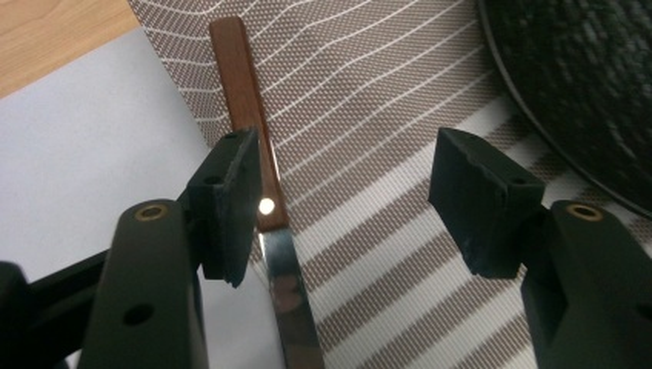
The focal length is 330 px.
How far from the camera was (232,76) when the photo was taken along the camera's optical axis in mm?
144

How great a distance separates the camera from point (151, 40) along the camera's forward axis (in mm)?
125

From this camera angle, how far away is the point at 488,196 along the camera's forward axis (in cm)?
8.0

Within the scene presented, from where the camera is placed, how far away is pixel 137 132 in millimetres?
146

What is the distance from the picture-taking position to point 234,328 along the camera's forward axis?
0.132 meters

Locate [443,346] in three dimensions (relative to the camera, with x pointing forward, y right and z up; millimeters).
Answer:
(133, 47, -65)

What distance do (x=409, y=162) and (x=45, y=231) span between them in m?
0.155

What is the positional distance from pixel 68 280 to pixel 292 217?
3.31 inches

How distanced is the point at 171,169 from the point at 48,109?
0.062m

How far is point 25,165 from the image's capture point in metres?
0.141

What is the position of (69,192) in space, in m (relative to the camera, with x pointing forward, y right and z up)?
(0.140, -0.108, -0.003)

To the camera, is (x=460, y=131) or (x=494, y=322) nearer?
(x=460, y=131)

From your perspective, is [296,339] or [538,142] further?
[538,142]

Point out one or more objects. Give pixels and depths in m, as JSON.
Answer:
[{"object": "steel blade", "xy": [291, 308], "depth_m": 0.131}, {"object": "brown wooden handle", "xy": [242, 99], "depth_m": 0.143}]

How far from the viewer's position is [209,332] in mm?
131

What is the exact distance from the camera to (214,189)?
0.075 meters

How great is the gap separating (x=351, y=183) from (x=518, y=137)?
0.262 feet

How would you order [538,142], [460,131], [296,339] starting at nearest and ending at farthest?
1. [460,131]
2. [296,339]
3. [538,142]
